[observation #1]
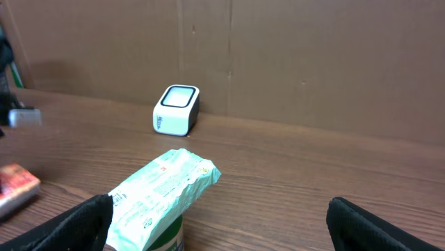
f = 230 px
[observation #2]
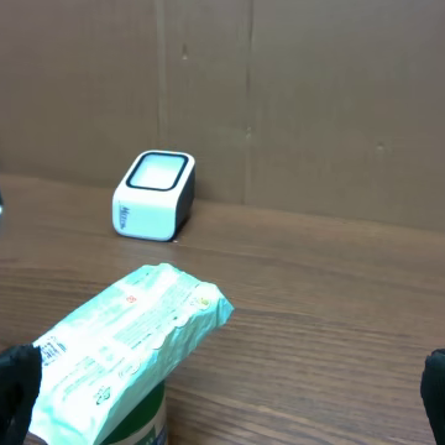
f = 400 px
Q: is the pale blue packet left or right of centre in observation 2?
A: Left
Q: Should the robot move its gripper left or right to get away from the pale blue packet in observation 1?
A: Right
